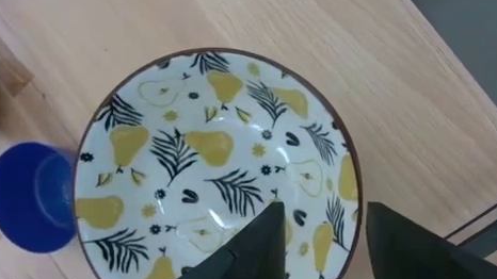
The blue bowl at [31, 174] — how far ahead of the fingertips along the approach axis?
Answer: 26.3 centimetres.
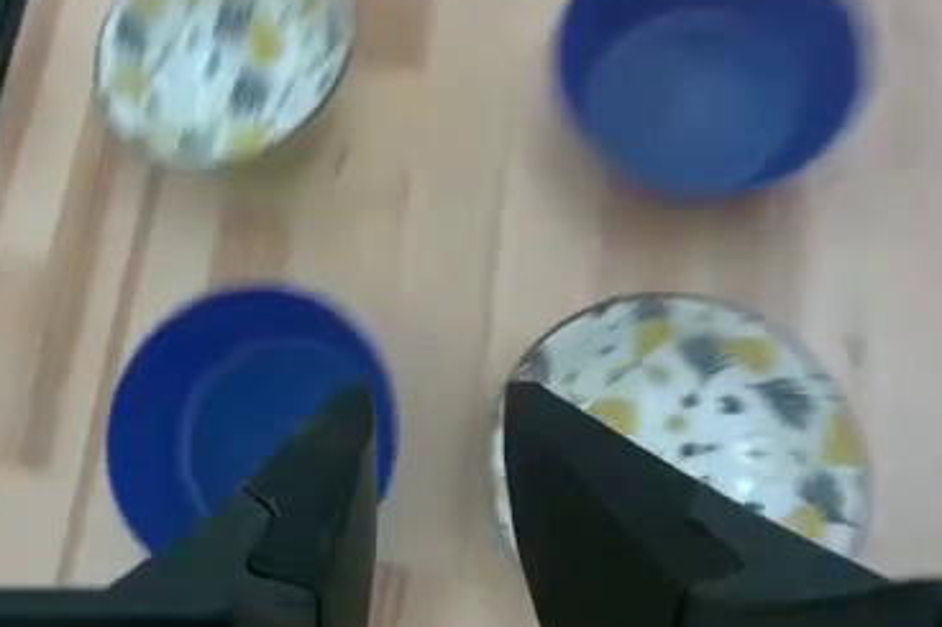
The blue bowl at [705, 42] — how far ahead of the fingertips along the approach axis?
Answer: 28.3 centimetres.
